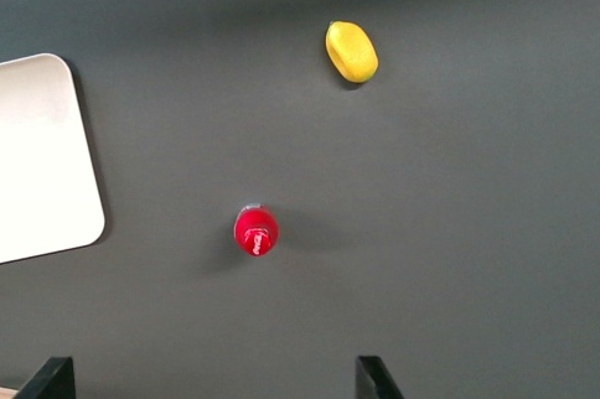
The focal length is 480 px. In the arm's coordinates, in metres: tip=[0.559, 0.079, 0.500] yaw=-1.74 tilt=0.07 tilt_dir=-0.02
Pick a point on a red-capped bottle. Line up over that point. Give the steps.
Red-capped bottle: pixel (254, 226)
Going straight down, the gripper lands at: (237, 231)
Gap right in the image ≈ 0.019 m
Gap up in the image ≈ 0.007 m
Image right, in the arm's axes = (cos(yaw), sin(yaw)) = (cos(-1.74), sin(-1.74)) = (-0.168, -0.986)
Image up, in the arm's axes = (-sin(yaw), cos(yaw)) = (0.986, -0.168)
Move = gap right × image right + gap up × image up = 0.019 × (-0.168, -0.986) + 0.007 × (0.986, -0.168) = (0.004, -0.020) m
Goal = tip + move = (0.559, 0.079) + (0.004, -0.020) = (0.563, 0.059) m
Distance to move = √(0.004² + (-0.020)²) = 0.02040 m
Lined up before moving (within 0.02 m)? 0.02040 ≥ 0.02, so no
